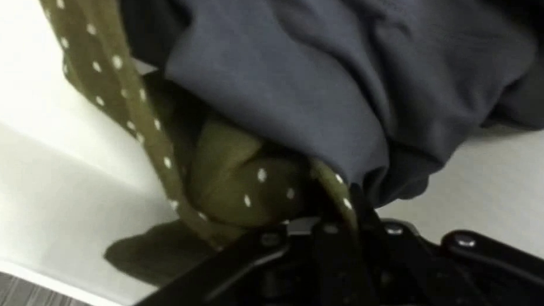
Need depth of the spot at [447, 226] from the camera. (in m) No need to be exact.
Approximately 0.23 metres.
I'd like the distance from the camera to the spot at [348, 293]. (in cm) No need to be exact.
Its depth is about 9 centimetres.
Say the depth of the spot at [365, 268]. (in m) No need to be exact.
Around 0.10 metres.
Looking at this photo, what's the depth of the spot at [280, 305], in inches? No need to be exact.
It's 5 inches away.
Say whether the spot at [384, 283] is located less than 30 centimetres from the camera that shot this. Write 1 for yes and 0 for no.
1
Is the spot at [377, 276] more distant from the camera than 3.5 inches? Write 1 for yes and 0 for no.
1
